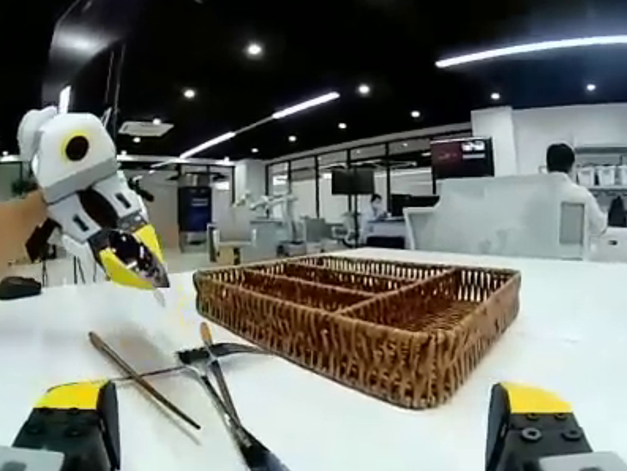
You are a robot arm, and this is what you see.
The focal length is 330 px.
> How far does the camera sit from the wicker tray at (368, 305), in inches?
Looks like 11.2 inches.
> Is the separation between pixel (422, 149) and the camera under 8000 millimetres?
Yes.
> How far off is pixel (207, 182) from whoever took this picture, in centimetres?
Close to 560.5 centimetres.
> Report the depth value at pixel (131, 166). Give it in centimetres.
549.7 centimetres.
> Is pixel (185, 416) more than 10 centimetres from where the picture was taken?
Yes.
